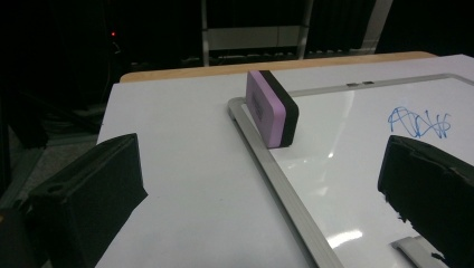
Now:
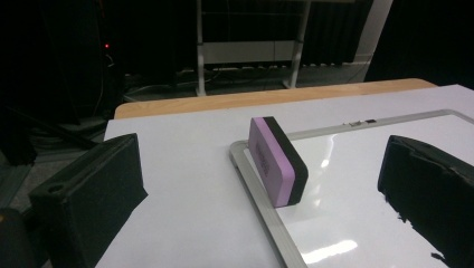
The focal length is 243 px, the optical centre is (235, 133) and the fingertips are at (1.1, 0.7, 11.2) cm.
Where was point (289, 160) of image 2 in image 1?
[280, 101]
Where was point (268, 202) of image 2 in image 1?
[262, 144]
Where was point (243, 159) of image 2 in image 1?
[240, 112]
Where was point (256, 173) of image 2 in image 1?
[252, 123]
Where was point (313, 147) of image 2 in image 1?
[310, 104]
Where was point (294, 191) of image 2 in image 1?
[286, 130]
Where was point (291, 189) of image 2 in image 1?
[282, 127]
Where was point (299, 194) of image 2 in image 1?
[290, 135]
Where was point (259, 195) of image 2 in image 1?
[254, 140]
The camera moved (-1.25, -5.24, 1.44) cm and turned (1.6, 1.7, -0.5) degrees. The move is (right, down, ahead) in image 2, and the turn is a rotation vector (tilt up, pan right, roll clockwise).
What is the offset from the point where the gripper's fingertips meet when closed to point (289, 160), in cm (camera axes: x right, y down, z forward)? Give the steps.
Match in image 1: (280, 101)
Lens distortion: small
Corrected for the turn = (280, 101) rotated by (-1.6, -1.7, 0.5) degrees = (273, 108)
Shift in y = 108 - 160 = -52 px
Pixels from centre = 108 - 133 = -25 px
Depth = (focal length * move down - pixels from centre * move ahead) / shift = (243 * (-5.24) - (-25) * 1.44) / (-52) = (-1273.32 - (-36)) / (-52) = -1237.32 / (-52) = 23.8 cm
Right of the camera = (x - centre x) * depth / focal length = (289 - 235) * 23.8 / 243 = 5.3 cm
Down from the camera = (y - centre y) * depth / focal length = (160 - 133) * 23.8 / 243 = 2.6 cm
Offset = (right, down, depth) - fingertips = (5.3, 2.6, 23.8) - (1.1, 0.7, 11.2) = (4.2, 1.9, 12.6) cm
Between the fingers? no
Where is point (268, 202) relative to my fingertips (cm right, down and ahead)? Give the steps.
Match in image 1: (262, 144)
Lens distortion: small
Corrected for the turn = (262, 144) rotated by (-1.6, -1.7, 0.5) degrees = (255, 151)
Shift in y = 151 - 202 = -51 px
Pixels from centre = 151 - 133 = 18 px
Depth = (focal length * move down - pixels from centre * move ahead) / shift = (243 * (-5.24) - 18 * 1.44) / (-51) = (-1273.32 - 25.92) / (-51) = -1299.24 / (-51) = 25.5 cm
Right of the camera = (x - centre x) * depth / focal length = (268 - 235) * 25.5 / 243 = 3.5 cm
Down from the camera = (y - centre y) * depth / focal length = (202 - 133) * 25.5 / 243 = 7.2 cm
Offset = (right, down, depth) - fingertips = (3.5, 7.2, 25.5) - (1.1, 0.7, 11.2) = (2.4, 6.5, 14.3) cm
Between the fingers? no
